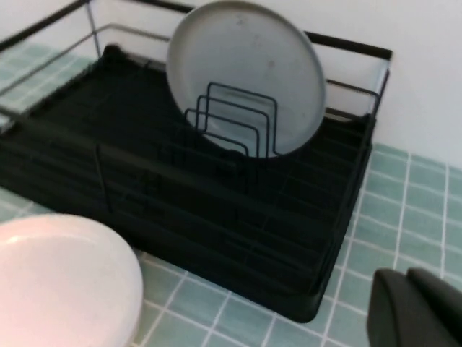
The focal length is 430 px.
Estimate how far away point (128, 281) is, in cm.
37.0
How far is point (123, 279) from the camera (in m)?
0.373
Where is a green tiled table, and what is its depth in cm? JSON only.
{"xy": [404, 202], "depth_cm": 48.8}
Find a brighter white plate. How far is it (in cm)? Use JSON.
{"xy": [61, 278], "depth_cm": 38.3}
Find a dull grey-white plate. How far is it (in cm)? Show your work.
Location: (246, 72)
Opposite edges: (177, 27), (315, 131)
Apparent span = √((315 - 177)² + (131 - 27)²) = 173 px
Actual span ≈ 20.5 cm
Distance from the camera = focal length × actual span / apparent span = 430 × 20.5 / 173 = 51.0 cm
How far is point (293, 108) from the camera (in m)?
0.512
